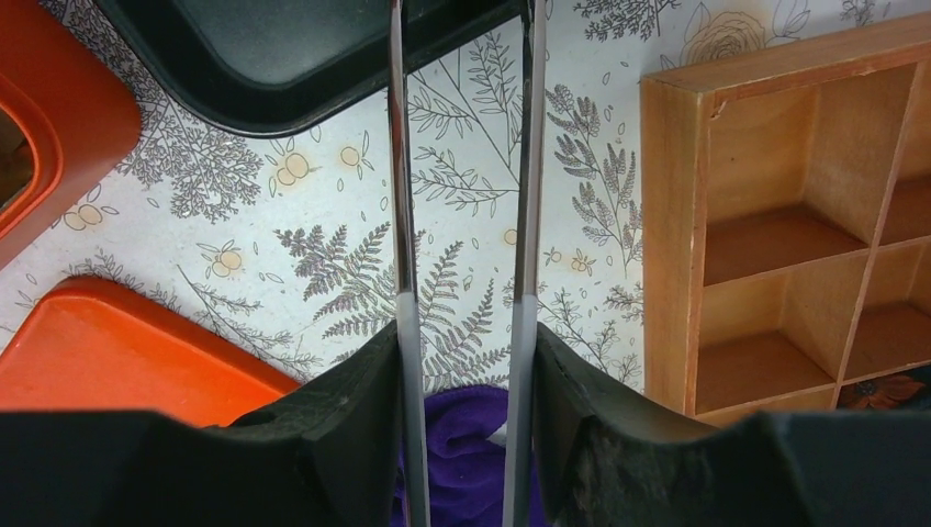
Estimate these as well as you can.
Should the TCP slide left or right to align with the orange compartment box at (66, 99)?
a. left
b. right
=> a
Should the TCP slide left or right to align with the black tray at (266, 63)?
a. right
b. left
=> b
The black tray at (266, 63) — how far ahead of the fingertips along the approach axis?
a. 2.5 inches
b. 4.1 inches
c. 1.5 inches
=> b
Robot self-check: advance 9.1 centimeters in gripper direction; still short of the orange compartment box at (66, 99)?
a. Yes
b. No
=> b
